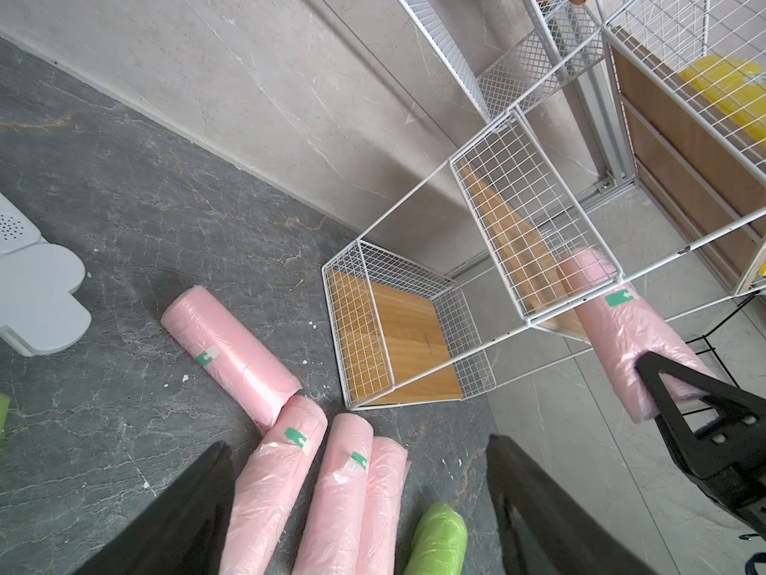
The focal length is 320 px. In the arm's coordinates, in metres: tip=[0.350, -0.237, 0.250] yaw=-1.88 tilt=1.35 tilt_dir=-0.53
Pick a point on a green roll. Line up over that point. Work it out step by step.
Green roll: at (438, 544)
Going straight down, the gripper lands at: (119, 553)
Gap right in the picture ≈ 0.296 m
Gap up in the picture ≈ 0.026 m
Picture right, in the arm's axes = (cos(yaw), sin(yaw)) = (cos(-1.88), sin(-1.88)) = (-0.304, -0.953)
Picture up, in the arm's axes = (-sin(yaw), cos(yaw)) = (0.953, -0.304)
Move = gap right × picture right + gap up × picture up = 0.296 × (-0.304, -0.953) + 0.026 × (0.953, -0.304) = (-0.065, -0.290) m
Goal = tip + move = (0.350, -0.237) + (-0.065, -0.290) = (0.285, -0.527) m
Length of the move = √((-0.065)² + (-0.290)²) = 0.297 m
Lined up to begin with (within 0.02 m)? 0.297 ≥ 0.02, so no
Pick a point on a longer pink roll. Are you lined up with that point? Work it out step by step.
Longer pink roll: at (625, 329)
Going straight down, the gripper lands at: (119, 553)
Gap right in the picture ≈ 0.230 m
Gap up in the picture ≈ 0.125 m
Picture right, in the arm's axes = (cos(yaw), sin(yaw)) = (cos(-1.88), sin(-1.88)) = (-0.304, -0.953)
Picture up, in the arm's axes = (-sin(yaw), cos(yaw)) = (0.953, -0.304)
Move = gap right × picture right + gap up × picture up = 0.230 × (-0.304, -0.953) + 0.125 × (0.953, -0.304) = (0.049, -0.257) m
Goal = tip + move = (0.350, -0.237) + (0.049, -0.257) = (0.399, -0.494) m
Length of the move = √(0.049² + (-0.257)²) = 0.262 m
Lined up (within 0.02 m)? 0.262 ≥ 0.02, so no
